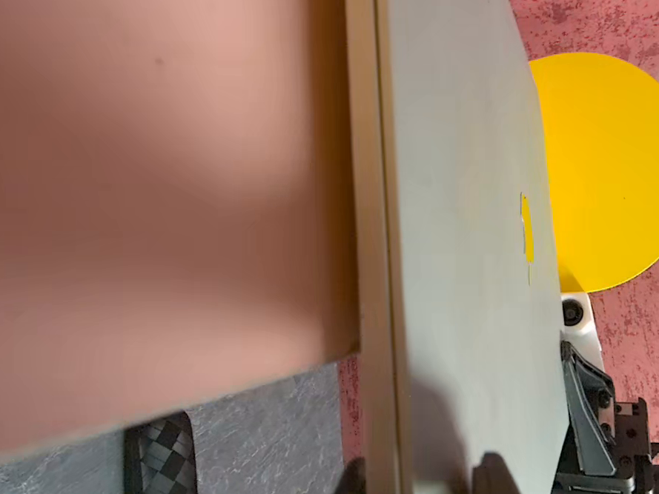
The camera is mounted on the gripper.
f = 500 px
From the camera, how far is pixel (487, 440)? Answer in a sentence.
From where the picture was taken, pixel (487, 440) is about 114 mm away.
When you look at this picture and think about how far things are from the camera, which would you say is nearer, pixel (220, 448) or pixel (415, 407)? Answer in a sentence.
Of pixel (415, 407) and pixel (220, 448), the one nearer the lens is pixel (415, 407).
i need the depth for pixel (515, 247)
Answer in a sentence.
Pixel (515, 247) appears at a camera distance of 175 mm.
Estimate the real-world distance between pixel (646, 362) and pixel (376, 21). Answer in a sentence.
The distance from pixel (646, 362) to pixel (376, 21) is 828 mm.
depth of pixel (376, 21)
Answer in a sentence.
The distance between the lens and pixel (376, 21) is 80 mm.
